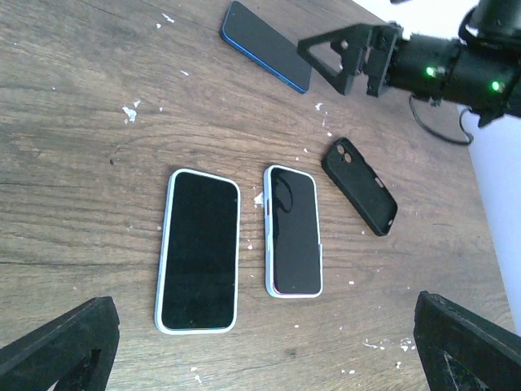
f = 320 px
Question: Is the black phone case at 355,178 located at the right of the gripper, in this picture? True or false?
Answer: True.

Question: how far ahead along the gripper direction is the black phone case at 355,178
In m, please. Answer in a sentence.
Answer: In the pointing direction, the distance still to close between the jaws and the black phone case at 355,178 is 0.369 m.

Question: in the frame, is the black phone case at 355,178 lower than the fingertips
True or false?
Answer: False.

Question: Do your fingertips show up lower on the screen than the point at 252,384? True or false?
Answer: False.

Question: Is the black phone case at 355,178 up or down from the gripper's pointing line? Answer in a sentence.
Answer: In the gripper's own frame, pointing straight at the black phone case at 355,178 requires the gripper to move down.

